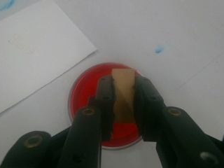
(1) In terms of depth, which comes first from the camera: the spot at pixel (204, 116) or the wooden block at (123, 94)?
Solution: The wooden block at (123, 94) is closest.
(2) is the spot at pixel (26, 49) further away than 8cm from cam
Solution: Yes
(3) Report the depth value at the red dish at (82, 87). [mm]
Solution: Depth: 139mm.
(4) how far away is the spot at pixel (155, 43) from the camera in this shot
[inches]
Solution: 7.0in.
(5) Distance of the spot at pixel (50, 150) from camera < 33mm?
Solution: No
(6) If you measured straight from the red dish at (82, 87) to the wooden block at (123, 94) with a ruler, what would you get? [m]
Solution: ~0.055m
